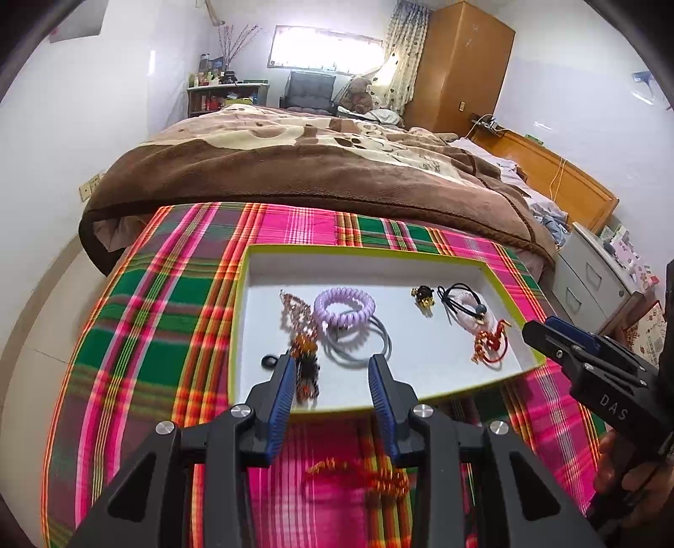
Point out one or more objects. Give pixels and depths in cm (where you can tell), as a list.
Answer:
- plaid cloth (148, 329): 17.7 cm
- red-gold cord bracelet (491, 344)
- amber beaded bracelet (304, 363)
- gold-black brooch (422, 295): 24.9 cm
- lilac coil bracelet (344, 304)
- grey coil band (358, 348)

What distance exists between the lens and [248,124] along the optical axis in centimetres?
82.2

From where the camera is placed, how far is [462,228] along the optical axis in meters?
0.679

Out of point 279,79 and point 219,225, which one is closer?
point 219,225

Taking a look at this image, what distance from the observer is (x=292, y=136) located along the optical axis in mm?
809

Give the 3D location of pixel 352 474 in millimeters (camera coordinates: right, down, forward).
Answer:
(12, 114, 136)

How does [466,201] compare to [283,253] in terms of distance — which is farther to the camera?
[466,201]

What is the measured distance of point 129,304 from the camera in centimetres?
18.3

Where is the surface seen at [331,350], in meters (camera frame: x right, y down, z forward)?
(-0.002, 0.044, 0.199)

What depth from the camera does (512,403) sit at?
18.7 cm

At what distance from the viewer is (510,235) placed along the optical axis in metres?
0.707

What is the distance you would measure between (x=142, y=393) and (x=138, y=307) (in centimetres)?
8.4

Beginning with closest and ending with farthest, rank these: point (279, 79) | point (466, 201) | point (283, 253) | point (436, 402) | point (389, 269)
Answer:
point (436, 402) → point (283, 253) → point (389, 269) → point (466, 201) → point (279, 79)

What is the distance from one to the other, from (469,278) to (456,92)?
2.203 m

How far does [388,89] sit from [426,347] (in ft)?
9.397

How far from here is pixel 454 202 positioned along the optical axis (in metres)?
0.700

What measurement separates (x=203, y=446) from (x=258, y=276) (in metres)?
0.191

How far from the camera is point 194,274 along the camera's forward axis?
0.755ft
